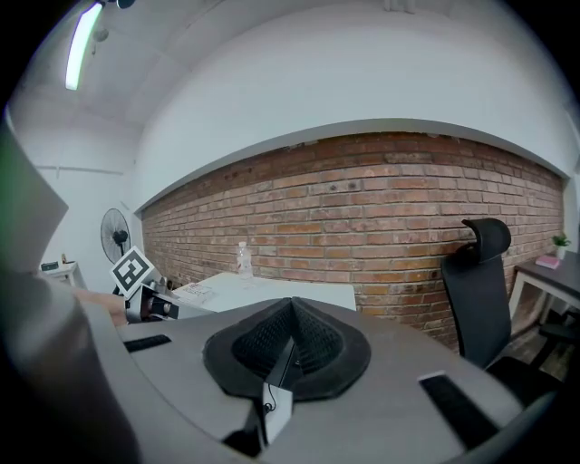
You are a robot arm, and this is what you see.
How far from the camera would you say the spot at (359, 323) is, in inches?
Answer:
2.7 inches
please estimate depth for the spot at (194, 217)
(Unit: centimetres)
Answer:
98.2 centimetres
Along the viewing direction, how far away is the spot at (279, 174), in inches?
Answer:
26.9 inches
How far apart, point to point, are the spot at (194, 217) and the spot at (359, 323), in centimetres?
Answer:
124.5 centimetres
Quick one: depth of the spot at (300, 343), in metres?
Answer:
0.087 metres
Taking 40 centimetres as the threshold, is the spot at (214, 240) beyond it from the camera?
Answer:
yes
